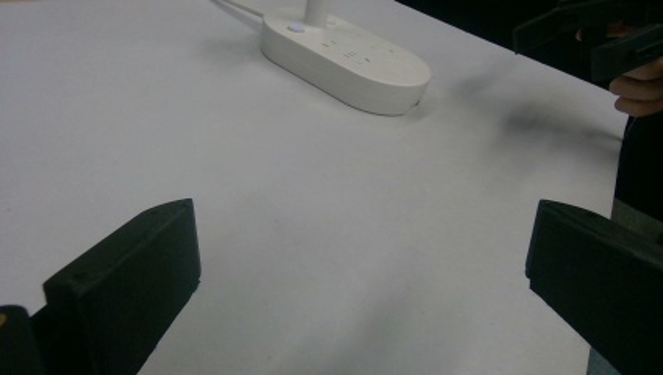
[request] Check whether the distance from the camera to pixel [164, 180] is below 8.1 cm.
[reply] no
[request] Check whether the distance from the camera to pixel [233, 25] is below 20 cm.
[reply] no
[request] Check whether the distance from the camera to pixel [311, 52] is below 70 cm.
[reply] yes
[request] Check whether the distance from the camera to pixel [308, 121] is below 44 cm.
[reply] yes
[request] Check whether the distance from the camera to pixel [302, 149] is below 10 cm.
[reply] no
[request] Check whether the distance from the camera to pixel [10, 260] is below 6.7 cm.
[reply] no
